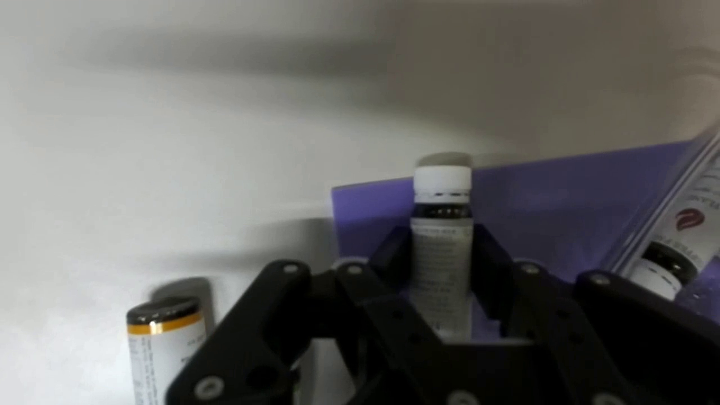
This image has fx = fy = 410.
- distance camera to the spot at pixel (68, 297): 147 mm
- the spot at pixel (165, 172) camera distance: 153 mm
- farthest of the spot at pixel (588, 186) and the spot at pixel (320, 160): the spot at pixel (588, 186)
- straight-line distance the spot at pixel (588, 186) to the spot at pixel (347, 277): 136 mm
- straight-line distance the spot at pixel (228, 75) to the spot at pixel (165, 172): 44 mm
